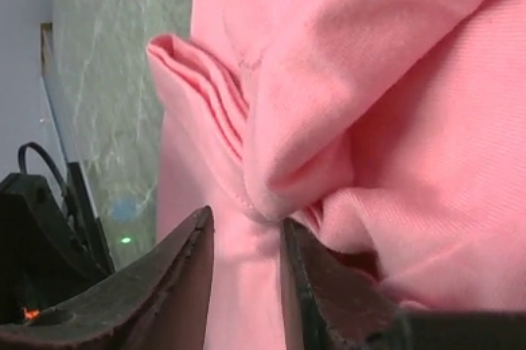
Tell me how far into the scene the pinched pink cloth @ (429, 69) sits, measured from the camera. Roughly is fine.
Approximately 100 mm.
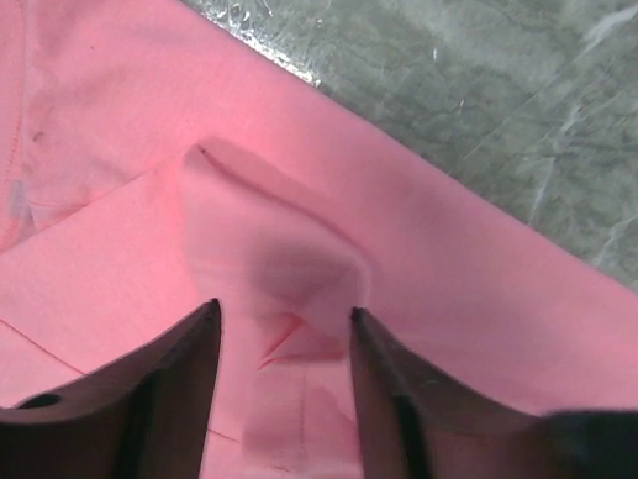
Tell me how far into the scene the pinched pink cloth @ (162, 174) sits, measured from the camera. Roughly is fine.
Approximately 186 mm.
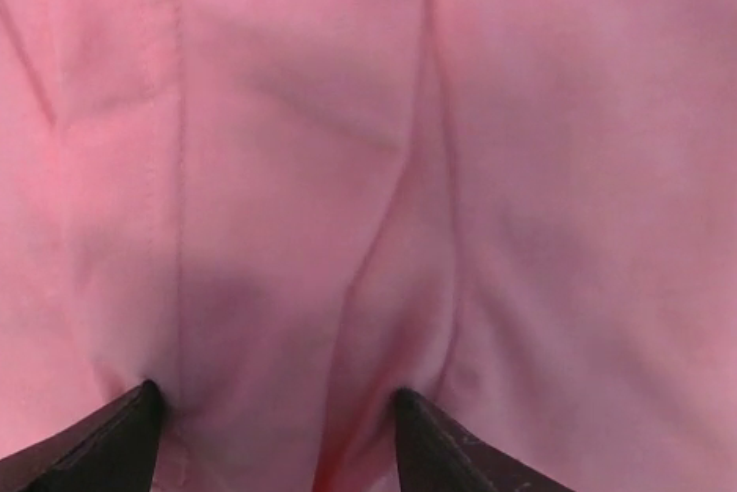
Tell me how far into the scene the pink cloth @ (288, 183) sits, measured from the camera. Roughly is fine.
Approximately 128 mm.
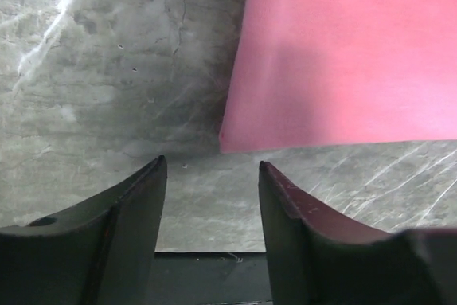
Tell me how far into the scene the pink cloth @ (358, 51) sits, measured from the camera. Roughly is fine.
Approximately 132 mm.
